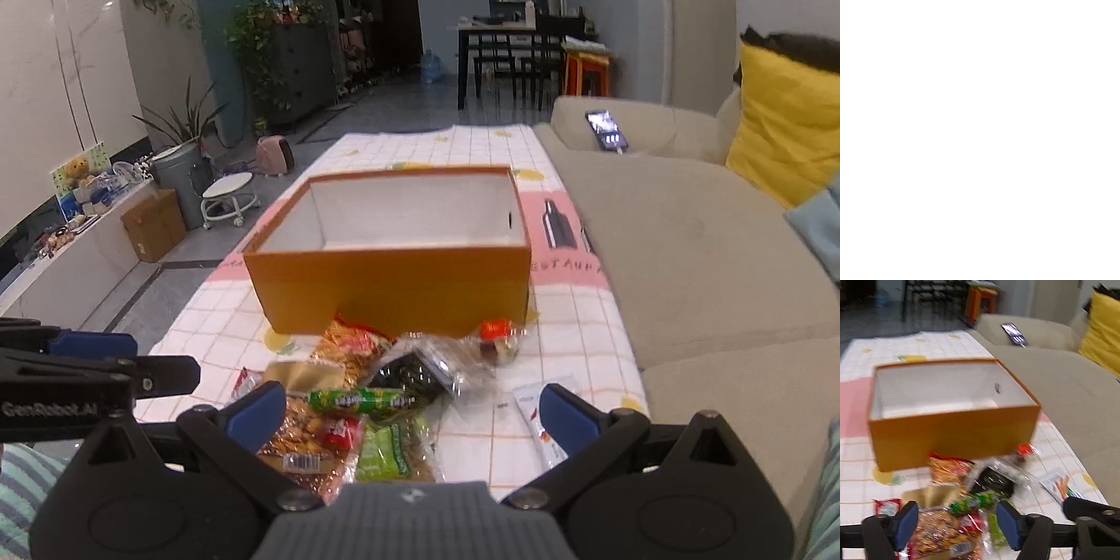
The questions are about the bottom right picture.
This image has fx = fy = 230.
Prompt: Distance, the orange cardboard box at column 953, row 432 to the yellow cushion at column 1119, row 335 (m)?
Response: 1.00 m

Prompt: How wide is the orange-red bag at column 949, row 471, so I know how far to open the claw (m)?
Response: 0.06 m

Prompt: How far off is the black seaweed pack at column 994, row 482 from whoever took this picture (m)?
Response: 0.38 m

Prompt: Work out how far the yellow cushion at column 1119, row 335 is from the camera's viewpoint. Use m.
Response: 0.79 m

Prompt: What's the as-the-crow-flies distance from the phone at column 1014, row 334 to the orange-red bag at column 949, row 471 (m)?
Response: 0.93 m

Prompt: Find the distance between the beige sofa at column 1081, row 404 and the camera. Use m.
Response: 0.66 m

